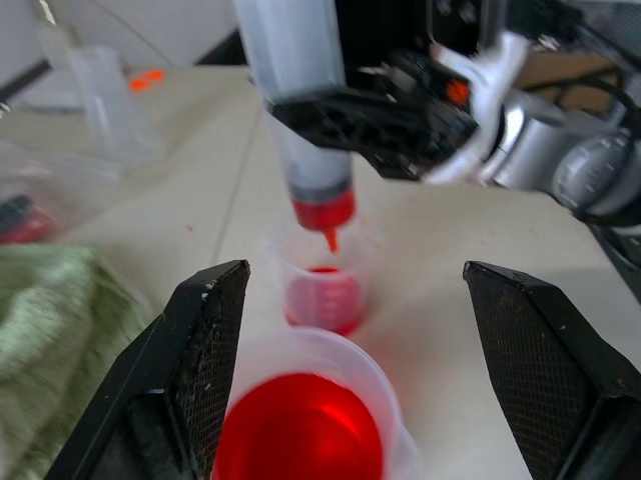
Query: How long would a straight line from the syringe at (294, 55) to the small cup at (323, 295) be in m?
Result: 0.170m.
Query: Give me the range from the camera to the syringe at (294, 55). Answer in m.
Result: 0.166m.
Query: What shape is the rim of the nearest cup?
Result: Round, like a circle.
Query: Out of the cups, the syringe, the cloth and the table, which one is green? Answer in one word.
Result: Cloth
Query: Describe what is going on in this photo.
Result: A black gripper holds a large syringe with red liquid at its tip above a clear cup on a pale table. Another cup of red liquid sits closer to the camera, between two dark gripper fingers. A folded cloth lies on the left.
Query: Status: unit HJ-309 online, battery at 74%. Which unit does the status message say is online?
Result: The unit online is HJ-309.
